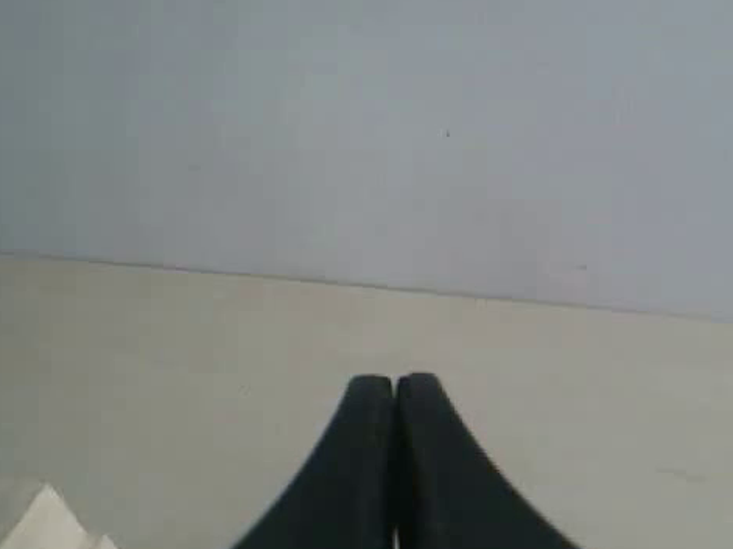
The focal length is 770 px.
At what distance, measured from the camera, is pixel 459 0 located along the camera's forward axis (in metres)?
0.481

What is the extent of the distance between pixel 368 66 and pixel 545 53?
126mm

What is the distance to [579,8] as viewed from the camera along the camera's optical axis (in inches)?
18.11

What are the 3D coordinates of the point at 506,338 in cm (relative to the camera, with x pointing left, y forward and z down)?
(-11.6, 63.6, 5.2)

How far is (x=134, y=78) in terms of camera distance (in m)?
0.620

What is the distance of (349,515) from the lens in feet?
0.263

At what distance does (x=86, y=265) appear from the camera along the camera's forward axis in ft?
2.738

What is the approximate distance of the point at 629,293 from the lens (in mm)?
614

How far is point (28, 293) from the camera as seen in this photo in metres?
0.819

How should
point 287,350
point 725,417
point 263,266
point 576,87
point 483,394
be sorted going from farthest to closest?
point 263,266
point 287,350
point 483,394
point 725,417
point 576,87

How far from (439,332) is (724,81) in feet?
0.985

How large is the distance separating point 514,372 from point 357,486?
21.24 inches

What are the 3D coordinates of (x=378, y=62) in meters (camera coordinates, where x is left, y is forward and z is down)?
(-0.009, 0.535, -0.150)

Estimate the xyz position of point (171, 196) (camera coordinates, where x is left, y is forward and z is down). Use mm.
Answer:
(180, 711, -72)

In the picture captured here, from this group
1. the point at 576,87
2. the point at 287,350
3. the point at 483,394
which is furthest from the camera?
the point at 287,350

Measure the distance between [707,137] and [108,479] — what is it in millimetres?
506

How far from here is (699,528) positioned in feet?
1.617

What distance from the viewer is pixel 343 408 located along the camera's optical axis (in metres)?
0.105

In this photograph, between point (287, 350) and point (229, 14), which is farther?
point (287, 350)

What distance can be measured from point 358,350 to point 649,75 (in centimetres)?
32.5

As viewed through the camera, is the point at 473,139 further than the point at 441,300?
No

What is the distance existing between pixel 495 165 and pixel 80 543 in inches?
14.39

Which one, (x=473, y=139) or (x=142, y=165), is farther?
(x=142, y=165)
